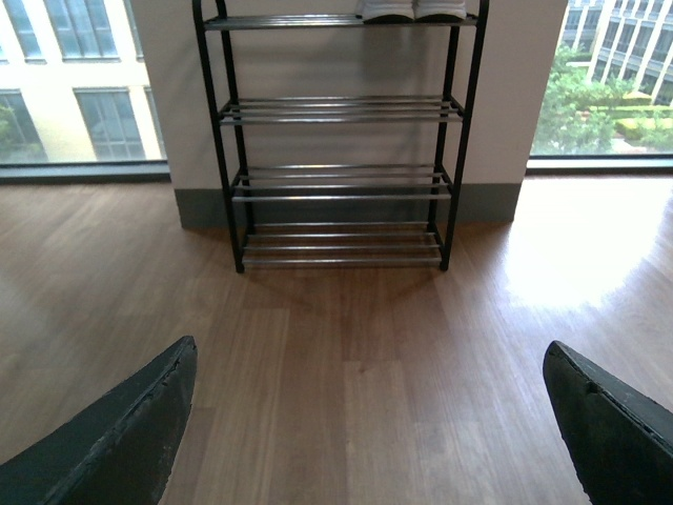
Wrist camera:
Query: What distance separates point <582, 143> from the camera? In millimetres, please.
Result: 1520 millimetres.
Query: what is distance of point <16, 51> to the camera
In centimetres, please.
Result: 132.8 centimetres.
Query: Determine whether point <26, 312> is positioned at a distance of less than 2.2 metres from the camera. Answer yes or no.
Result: Yes.
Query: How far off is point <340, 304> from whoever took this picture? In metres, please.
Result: 0.920 metres.
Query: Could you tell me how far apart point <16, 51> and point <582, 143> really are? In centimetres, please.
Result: 194.6 centimetres.
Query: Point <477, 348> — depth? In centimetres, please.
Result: 80.2 centimetres.
